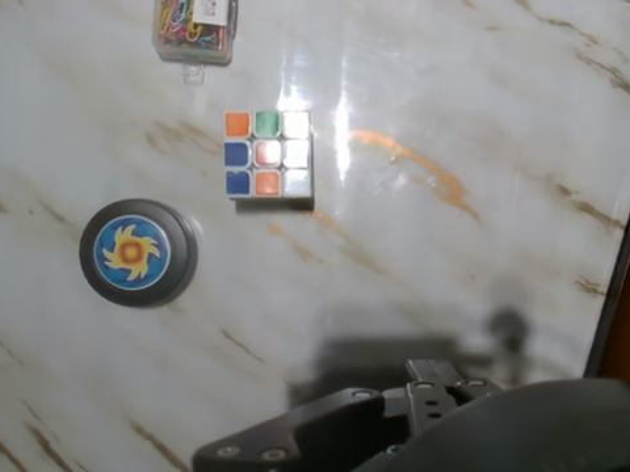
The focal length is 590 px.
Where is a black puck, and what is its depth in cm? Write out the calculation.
Pixel: (139, 240)
Endpoints: (80, 253), (196, 253)
Size in the image = 196 - 80 = 116 px
True size ~ 7.5 cm
Depth = focal length * true size / size in the image = 590 * 7.5 / 116 = 38.1 cm
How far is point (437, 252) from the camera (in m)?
0.426
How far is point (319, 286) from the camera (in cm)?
42.8
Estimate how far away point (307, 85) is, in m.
0.424
